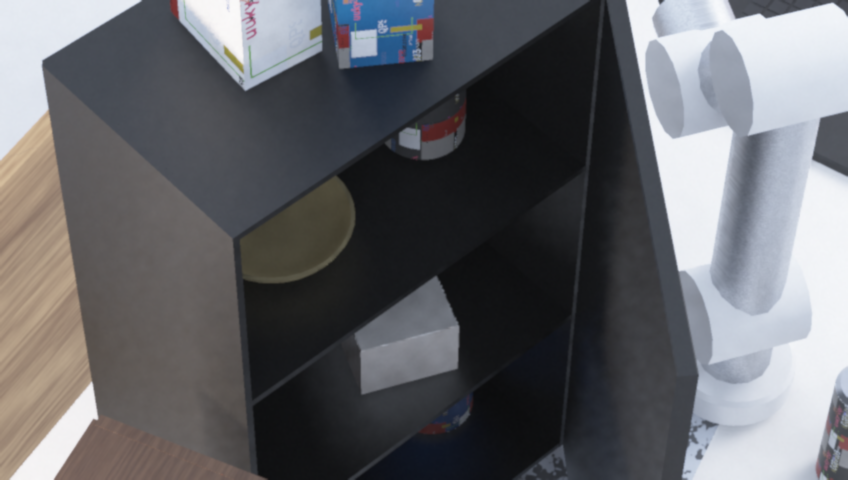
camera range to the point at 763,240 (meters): 2.04
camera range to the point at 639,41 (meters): 2.51
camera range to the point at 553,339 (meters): 2.10
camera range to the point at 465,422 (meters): 2.21
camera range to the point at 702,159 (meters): 2.41
